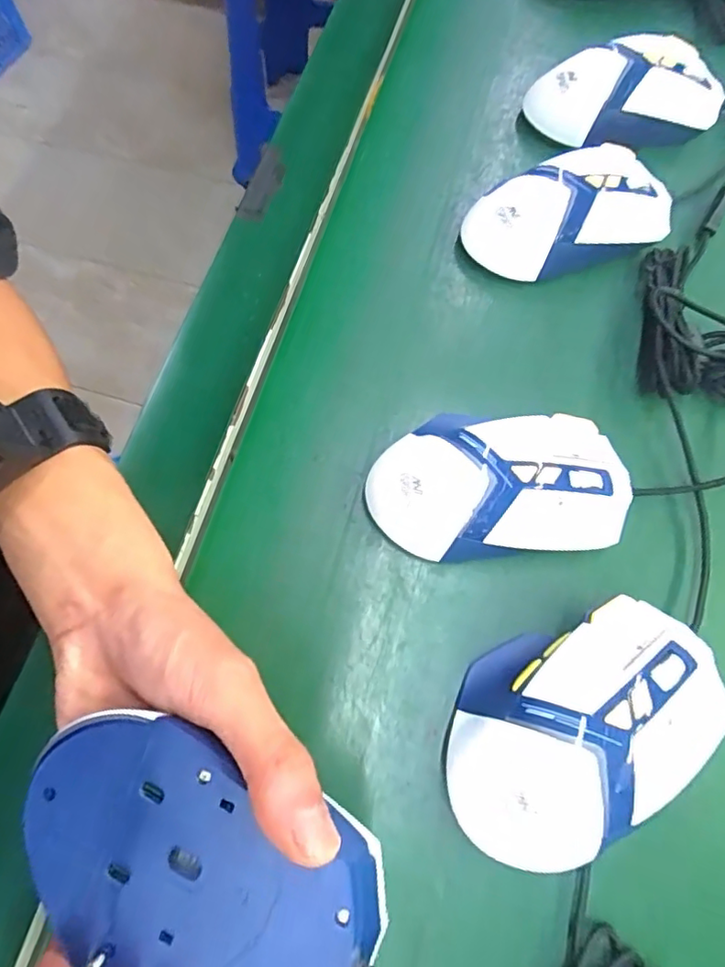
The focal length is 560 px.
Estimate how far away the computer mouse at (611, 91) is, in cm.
36.8
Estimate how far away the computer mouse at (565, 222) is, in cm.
33.9
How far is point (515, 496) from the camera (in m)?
0.248
